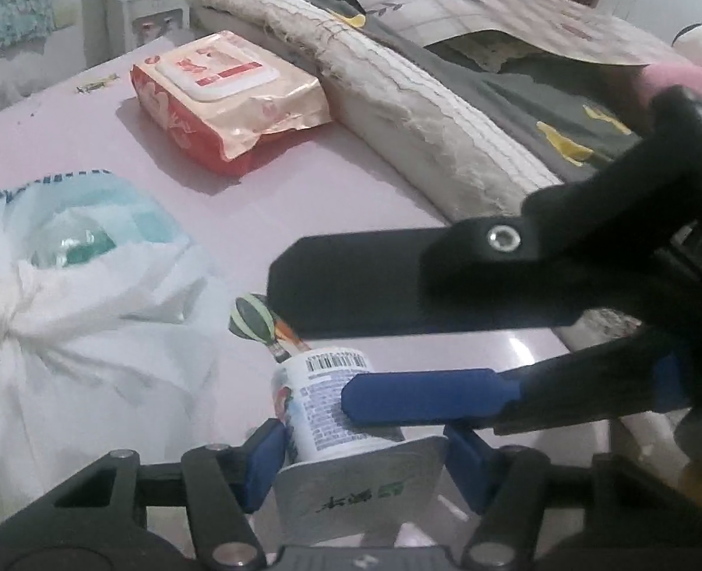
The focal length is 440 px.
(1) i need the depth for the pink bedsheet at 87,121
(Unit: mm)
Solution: Roughly 355 mm from the viewpoint.
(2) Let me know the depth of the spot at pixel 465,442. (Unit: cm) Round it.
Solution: 11 cm from the camera.
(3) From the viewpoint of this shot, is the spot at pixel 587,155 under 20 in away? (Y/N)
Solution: Y
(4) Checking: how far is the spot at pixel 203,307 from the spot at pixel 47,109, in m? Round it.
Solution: Around 0.39 m, point to point.
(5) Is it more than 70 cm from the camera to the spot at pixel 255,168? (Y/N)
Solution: N
